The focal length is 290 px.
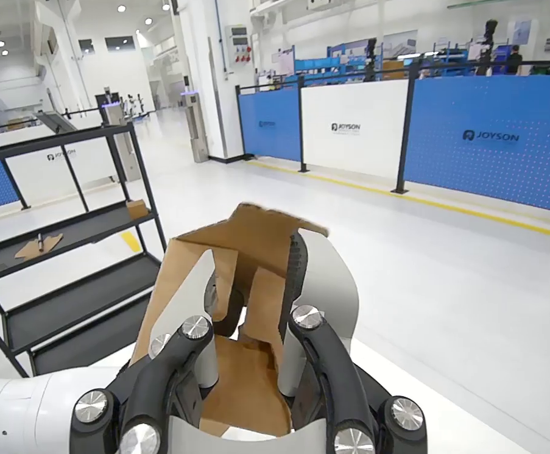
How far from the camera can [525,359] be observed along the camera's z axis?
1280 millimetres

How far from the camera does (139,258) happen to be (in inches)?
63.61

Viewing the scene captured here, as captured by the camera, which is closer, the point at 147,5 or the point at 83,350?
the point at 83,350

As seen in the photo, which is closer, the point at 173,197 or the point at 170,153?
the point at 173,197

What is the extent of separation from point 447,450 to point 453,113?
2.889 metres

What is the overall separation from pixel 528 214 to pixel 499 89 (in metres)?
1.060

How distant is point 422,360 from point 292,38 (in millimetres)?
6285

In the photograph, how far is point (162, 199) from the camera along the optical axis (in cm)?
342.2

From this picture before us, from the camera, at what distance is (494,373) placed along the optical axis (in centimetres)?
122.8

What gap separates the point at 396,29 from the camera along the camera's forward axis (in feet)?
16.792

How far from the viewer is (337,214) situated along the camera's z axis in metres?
2.757

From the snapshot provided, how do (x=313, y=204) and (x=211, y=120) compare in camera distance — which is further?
(x=211, y=120)

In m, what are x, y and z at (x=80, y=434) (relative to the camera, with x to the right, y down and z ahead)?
(-0.049, 0.051, 0.064)

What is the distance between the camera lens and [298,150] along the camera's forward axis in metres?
4.056

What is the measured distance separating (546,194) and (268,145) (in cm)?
322.7

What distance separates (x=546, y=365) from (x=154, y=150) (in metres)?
5.320

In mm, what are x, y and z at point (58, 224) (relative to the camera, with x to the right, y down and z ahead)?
(-1034, -4, 1320)

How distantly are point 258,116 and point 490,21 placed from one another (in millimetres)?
3717

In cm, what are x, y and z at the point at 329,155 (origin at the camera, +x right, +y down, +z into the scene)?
(61.9, -85.4, 376.7)

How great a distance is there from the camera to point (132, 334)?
52.79 inches

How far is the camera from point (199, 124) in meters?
4.605

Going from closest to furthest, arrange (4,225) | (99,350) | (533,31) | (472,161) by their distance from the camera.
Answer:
(99,350), (472,161), (4,225), (533,31)

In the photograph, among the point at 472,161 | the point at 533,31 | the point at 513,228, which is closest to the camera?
the point at 513,228
